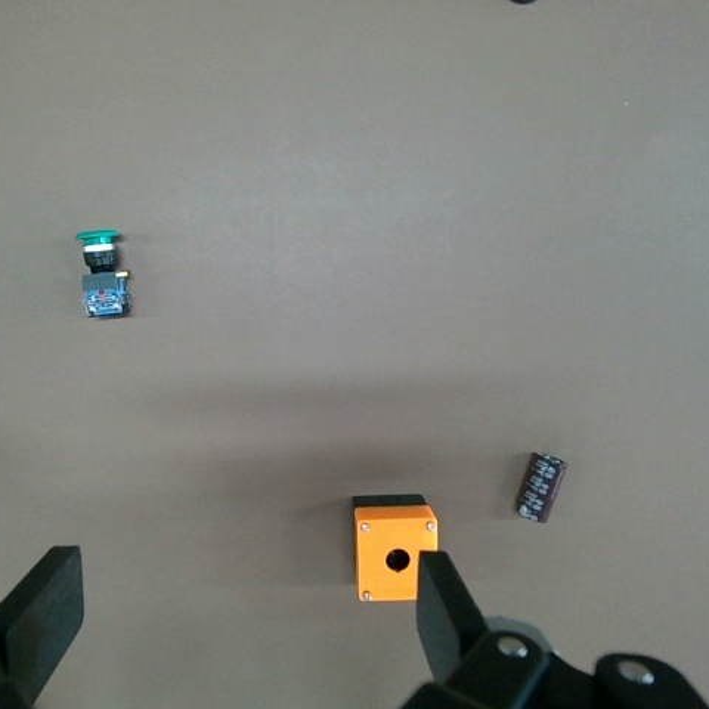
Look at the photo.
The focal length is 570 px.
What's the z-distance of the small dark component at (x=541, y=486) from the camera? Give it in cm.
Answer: approximately 54.6 cm
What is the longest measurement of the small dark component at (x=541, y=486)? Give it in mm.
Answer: approximately 64 mm
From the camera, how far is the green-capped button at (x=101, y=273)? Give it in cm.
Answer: approximately 52.5 cm
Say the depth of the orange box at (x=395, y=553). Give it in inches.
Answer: approximately 20.8 in
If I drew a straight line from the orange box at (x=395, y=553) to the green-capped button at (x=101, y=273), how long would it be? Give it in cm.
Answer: approximately 37.4 cm
